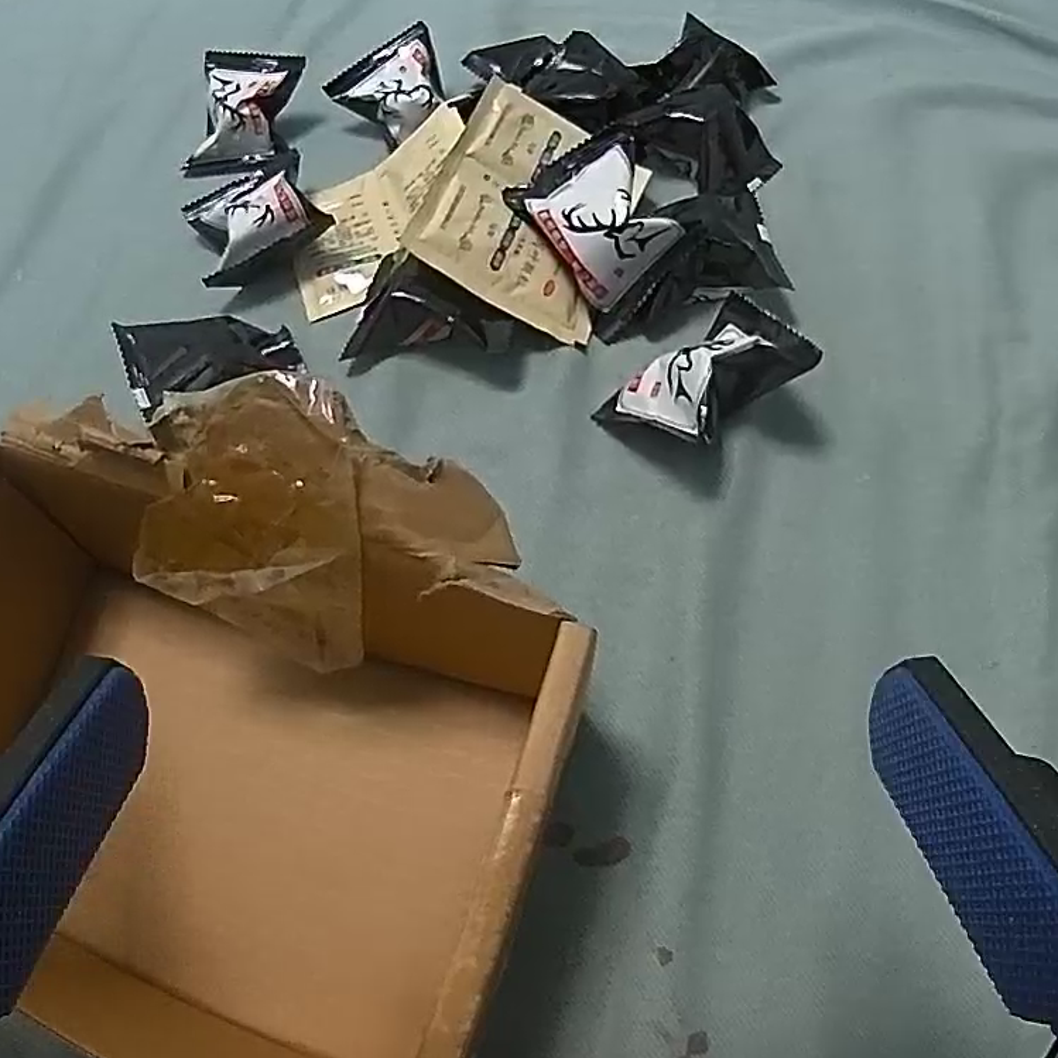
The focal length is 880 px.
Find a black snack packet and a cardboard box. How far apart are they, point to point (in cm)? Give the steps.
Black snack packet: at (685, 391), depth ≈ 27.3 cm
Cardboard box: at (284, 932), depth ≈ 20.8 cm
Difference in the image plane ≈ 19.3 cm
Depth difference = 27.3 - 20.8 = 6.5 cm
Total distance = sqrt(difference in the image plane^2 + depth difference^2) = sqrt(19.3^2 + 6.5^2) = 20.4 cm
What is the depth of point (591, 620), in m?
0.257
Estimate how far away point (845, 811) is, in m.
0.215
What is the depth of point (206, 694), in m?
0.250
